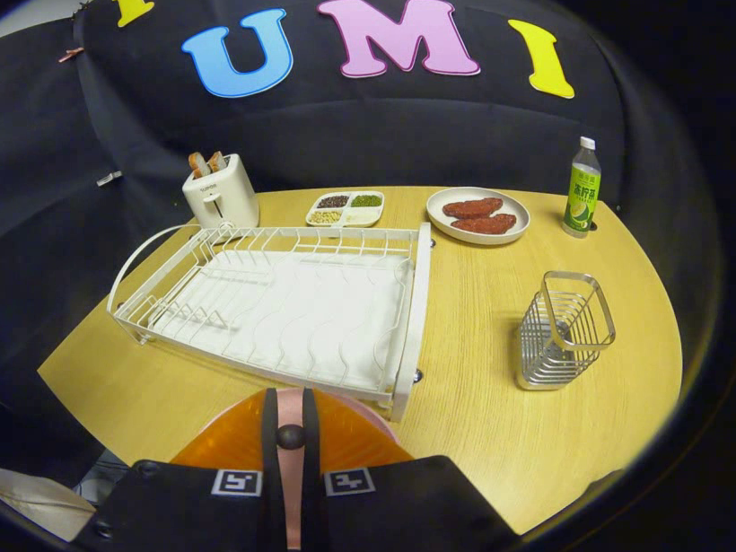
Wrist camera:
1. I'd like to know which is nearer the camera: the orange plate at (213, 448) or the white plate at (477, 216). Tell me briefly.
Looks like the orange plate.
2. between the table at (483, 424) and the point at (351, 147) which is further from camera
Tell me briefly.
The point at (351, 147) is deeper.
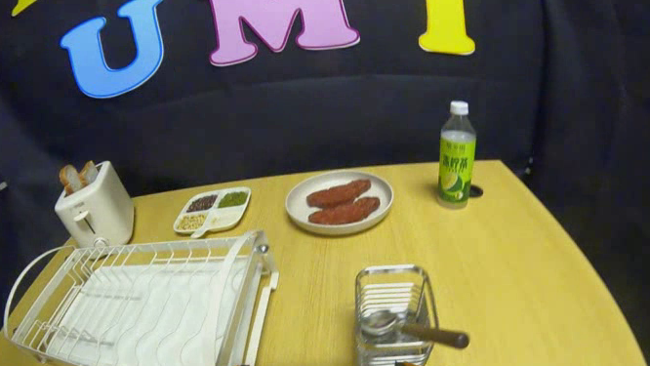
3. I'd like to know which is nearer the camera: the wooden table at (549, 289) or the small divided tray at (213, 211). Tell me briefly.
Looks like the wooden table.
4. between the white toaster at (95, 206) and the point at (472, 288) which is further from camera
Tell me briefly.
The white toaster at (95, 206) is deeper.
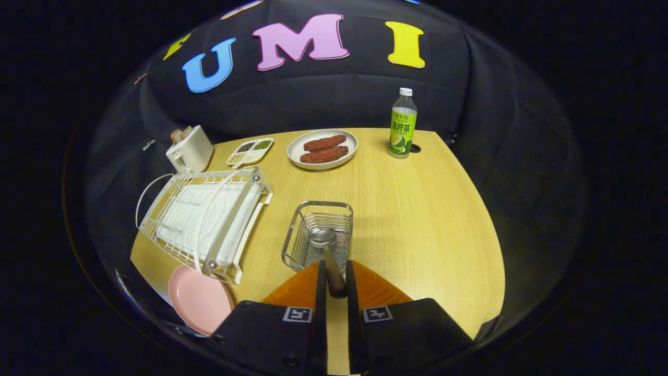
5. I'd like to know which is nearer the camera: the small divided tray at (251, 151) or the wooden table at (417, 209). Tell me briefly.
Looks like the wooden table.
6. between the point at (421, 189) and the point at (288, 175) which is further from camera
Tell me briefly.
The point at (288, 175) is deeper.
